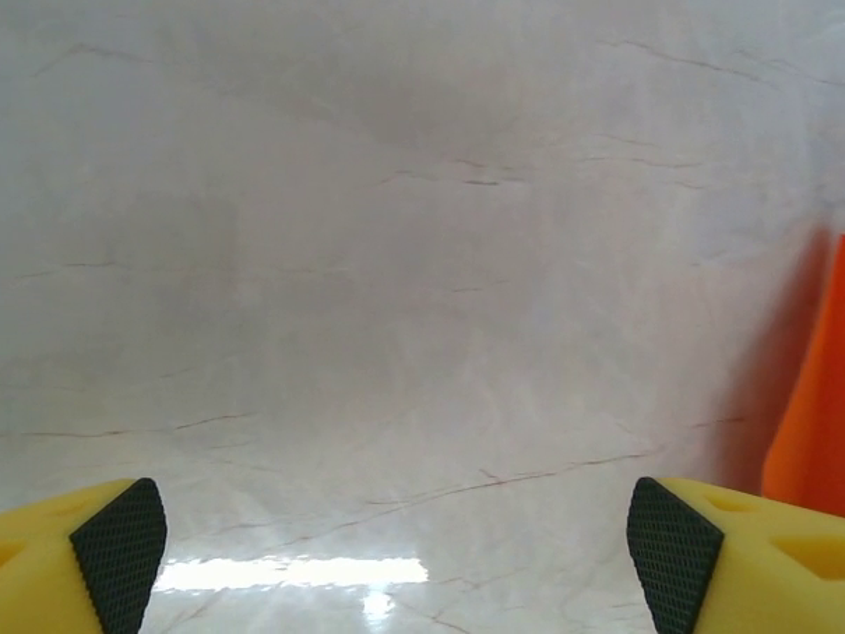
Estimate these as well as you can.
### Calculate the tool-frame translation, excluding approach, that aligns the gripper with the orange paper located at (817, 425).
The gripper should go 5.7 inches right and 1.8 inches down.

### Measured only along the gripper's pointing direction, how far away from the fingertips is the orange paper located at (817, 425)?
Estimated 3.1 inches.

